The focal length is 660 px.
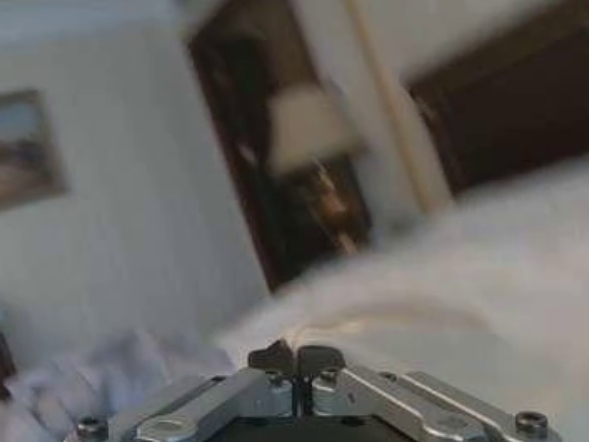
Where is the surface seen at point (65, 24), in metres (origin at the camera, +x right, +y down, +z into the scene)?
(-1.316, -1.134, 3.679)

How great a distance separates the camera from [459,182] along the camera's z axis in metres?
2.443

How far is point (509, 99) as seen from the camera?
218.5 cm

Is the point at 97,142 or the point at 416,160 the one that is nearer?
the point at 416,160

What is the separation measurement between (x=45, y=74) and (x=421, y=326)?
10.491 ft

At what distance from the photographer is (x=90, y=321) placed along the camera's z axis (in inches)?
135.69

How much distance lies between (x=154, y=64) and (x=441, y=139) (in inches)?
83.26

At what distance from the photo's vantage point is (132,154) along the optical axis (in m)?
3.733

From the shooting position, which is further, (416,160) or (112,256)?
(112,256)

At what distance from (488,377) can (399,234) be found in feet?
6.026

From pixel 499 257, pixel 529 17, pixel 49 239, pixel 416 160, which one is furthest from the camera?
pixel 49 239

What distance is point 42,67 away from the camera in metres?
3.566

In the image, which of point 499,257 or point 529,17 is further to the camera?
point 529,17

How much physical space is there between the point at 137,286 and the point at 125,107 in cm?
104.1

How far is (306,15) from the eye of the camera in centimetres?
298.4

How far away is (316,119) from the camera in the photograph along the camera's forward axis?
2.688 metres

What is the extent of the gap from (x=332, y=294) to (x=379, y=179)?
1416mm

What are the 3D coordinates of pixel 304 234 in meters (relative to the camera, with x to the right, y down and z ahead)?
(0.053, 0.077, 3.873)

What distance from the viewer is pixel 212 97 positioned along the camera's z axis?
12.976 feet

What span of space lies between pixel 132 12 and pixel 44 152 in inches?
41.38

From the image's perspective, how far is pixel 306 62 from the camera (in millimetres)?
3055

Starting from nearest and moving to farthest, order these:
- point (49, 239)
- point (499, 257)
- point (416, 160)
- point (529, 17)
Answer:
point (499, 257)
point (529, 17)
point (416, 160)
point (49, 239)

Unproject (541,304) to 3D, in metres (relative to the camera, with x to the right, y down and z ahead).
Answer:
(0.314, 0.106, 0.860)
